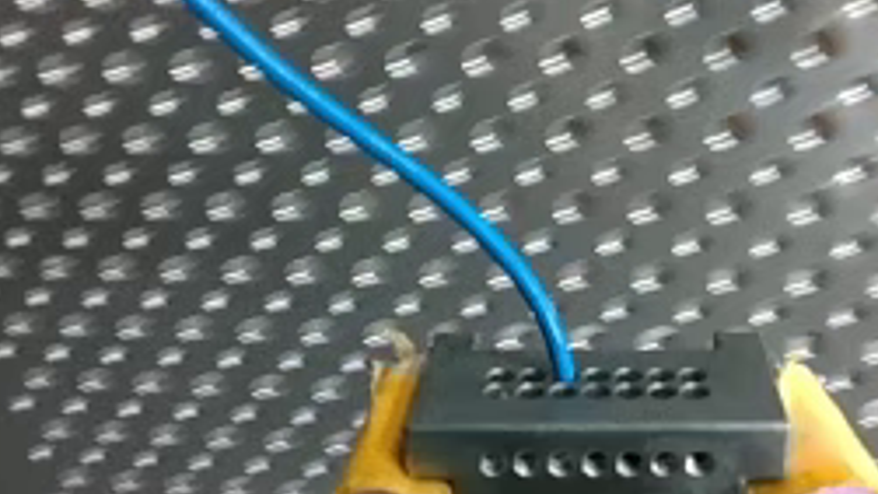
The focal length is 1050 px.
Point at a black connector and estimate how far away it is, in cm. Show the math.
Position in the image: (596, 436)
Endpoints: (407, 422), (785, 422)
Apparent size = 785 - 407 = 378 px
Actual size ≈ 4.0 cm
Depth = focal length × actual size / apparent size = 1050 × 4.0 / 378 = 11.1 cm
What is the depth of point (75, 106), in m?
0.290
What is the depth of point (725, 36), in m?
0.247
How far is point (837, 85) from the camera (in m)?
0.246
